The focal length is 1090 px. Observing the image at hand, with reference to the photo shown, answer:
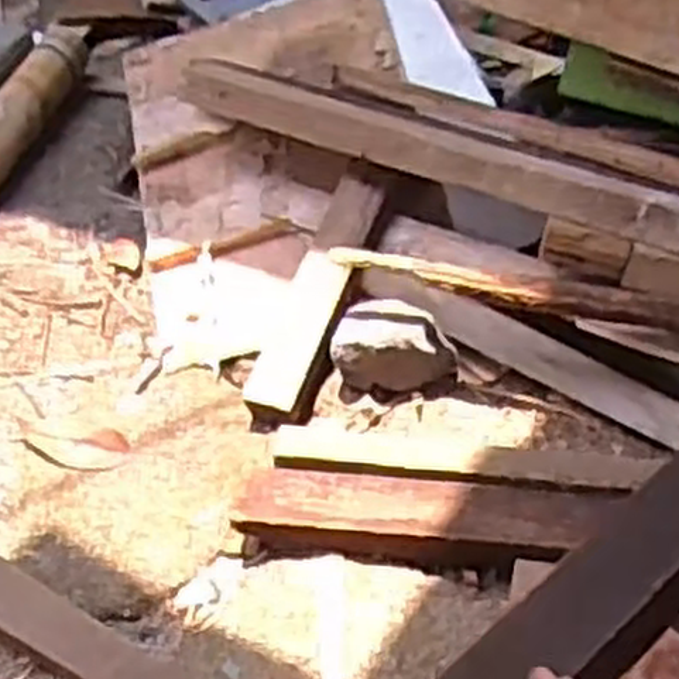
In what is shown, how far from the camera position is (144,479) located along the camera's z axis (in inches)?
41.86

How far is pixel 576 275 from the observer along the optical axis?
1061 millimetres

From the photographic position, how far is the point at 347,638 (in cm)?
90.2

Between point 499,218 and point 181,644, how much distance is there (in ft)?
1.828

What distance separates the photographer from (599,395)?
3.522 feet

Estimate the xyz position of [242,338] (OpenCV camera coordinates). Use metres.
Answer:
(-0.101, 0.002, 1.163)

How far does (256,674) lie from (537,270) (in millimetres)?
491

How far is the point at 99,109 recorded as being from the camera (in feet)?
4.858

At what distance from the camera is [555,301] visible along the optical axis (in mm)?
1016

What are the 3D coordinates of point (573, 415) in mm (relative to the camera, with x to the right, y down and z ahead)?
(234, 76, 1078)

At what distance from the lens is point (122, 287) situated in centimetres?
126.5

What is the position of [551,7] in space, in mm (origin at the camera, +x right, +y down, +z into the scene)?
(237, -362, 1273)

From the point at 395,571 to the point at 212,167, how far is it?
1.875 ft

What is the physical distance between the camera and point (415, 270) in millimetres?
1053

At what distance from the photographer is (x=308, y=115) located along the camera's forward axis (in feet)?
3.875

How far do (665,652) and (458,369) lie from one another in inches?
15.22

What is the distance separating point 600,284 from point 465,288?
0.423 feet
